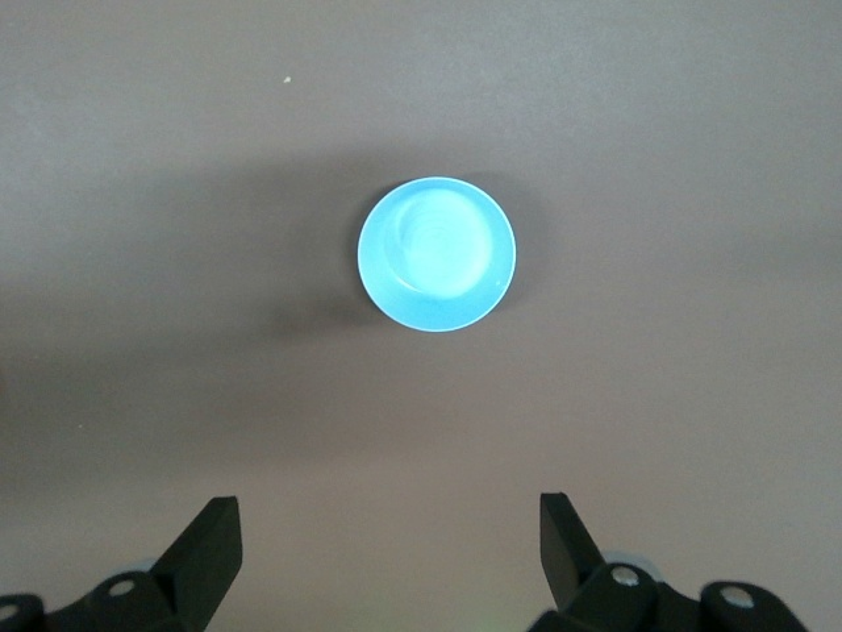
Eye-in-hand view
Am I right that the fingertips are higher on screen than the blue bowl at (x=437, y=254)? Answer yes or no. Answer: no
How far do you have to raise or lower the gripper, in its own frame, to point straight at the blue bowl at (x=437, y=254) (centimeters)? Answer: up: 8.1
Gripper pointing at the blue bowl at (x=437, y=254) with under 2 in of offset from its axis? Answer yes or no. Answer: no
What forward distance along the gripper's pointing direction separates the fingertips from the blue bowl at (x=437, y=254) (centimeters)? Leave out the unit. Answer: 27.5
